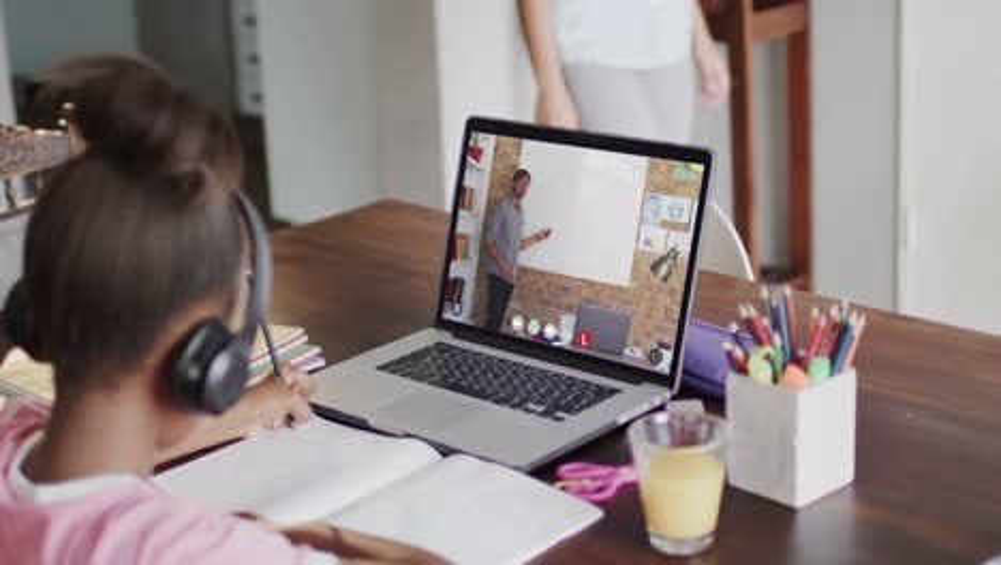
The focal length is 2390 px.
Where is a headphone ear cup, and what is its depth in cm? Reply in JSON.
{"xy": [208, 369], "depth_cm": 191.3}
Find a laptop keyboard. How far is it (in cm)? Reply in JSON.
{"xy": [499, 382], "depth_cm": 247.2}
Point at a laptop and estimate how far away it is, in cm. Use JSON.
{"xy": [537, 294], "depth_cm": 251.8}
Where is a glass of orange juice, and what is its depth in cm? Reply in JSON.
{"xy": [681, 478], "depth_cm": 210.2}
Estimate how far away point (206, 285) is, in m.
1.90
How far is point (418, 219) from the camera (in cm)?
314.4
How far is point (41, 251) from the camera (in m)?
1.90
